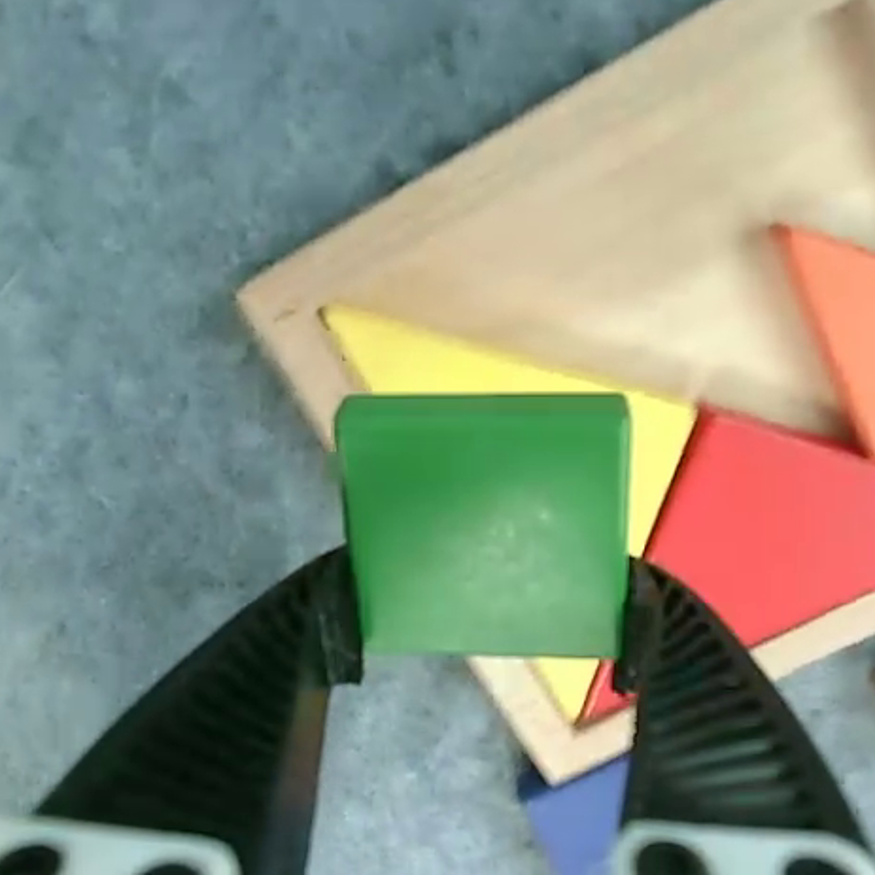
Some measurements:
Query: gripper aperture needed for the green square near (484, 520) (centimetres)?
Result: Around 3.6 cm.
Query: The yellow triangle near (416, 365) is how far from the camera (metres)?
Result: Around 0.149 m.
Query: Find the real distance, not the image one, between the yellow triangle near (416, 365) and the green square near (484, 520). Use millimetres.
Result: Around 49 mm.
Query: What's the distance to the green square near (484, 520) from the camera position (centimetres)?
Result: Around 10.6 cm.
